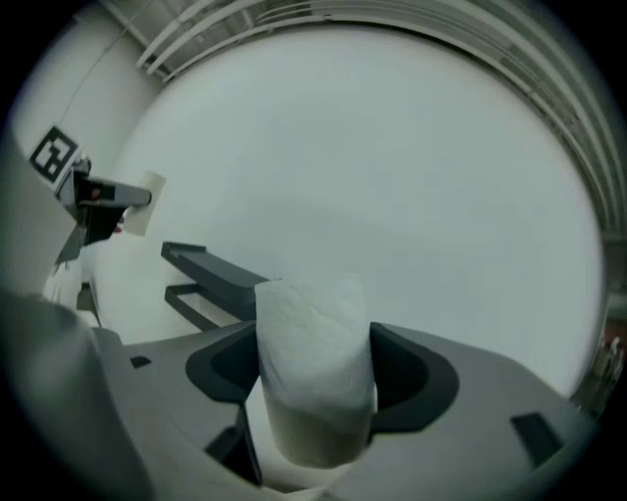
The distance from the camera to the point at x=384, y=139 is 20.7 centimeters.
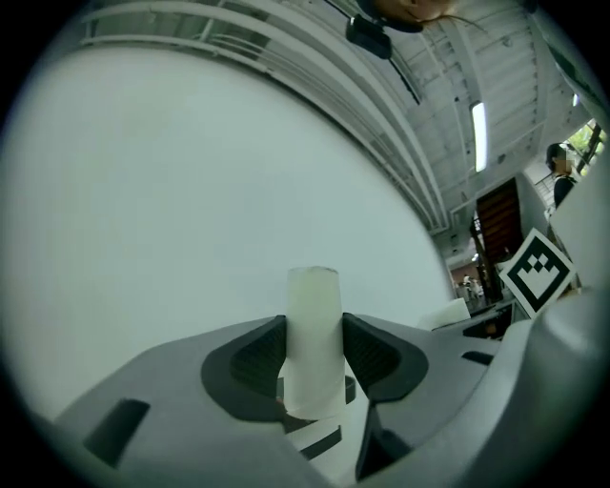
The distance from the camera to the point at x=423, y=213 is 218.6 centimeters.
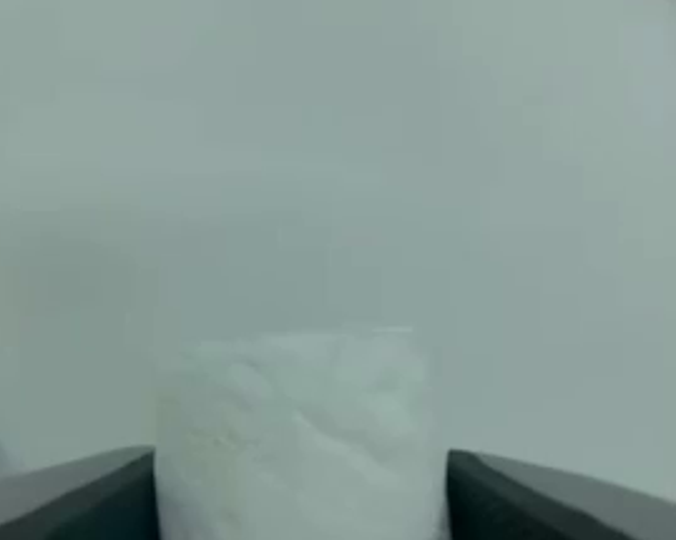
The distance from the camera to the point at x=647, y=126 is 55.6 centimeters.
